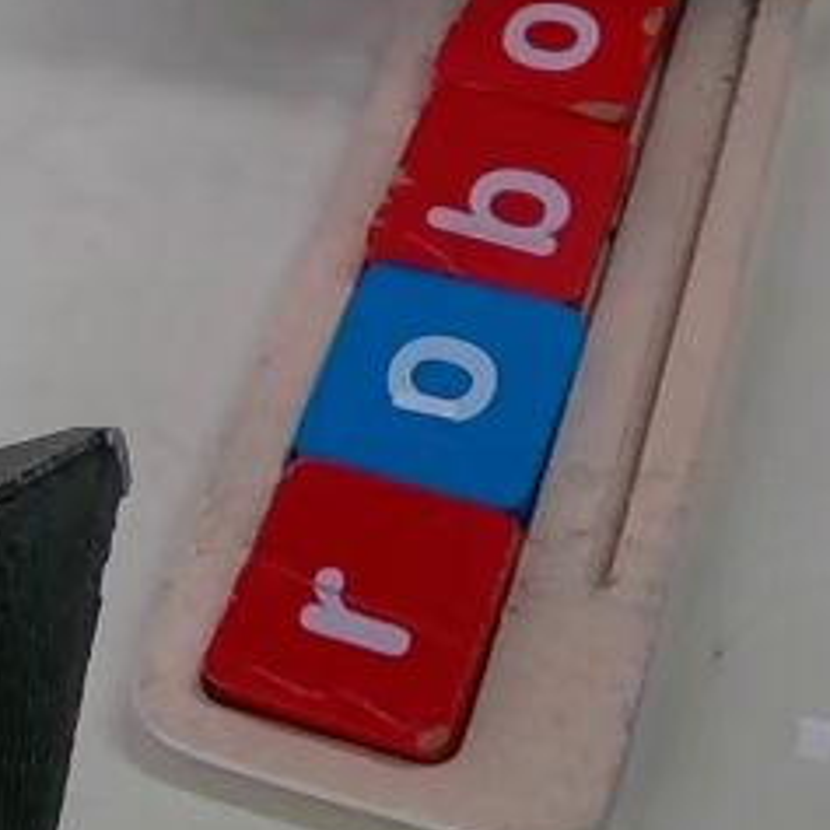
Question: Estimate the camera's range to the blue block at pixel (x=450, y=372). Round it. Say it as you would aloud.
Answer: Eighteen centimetres

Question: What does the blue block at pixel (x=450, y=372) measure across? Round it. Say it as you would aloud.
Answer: Three centimetres

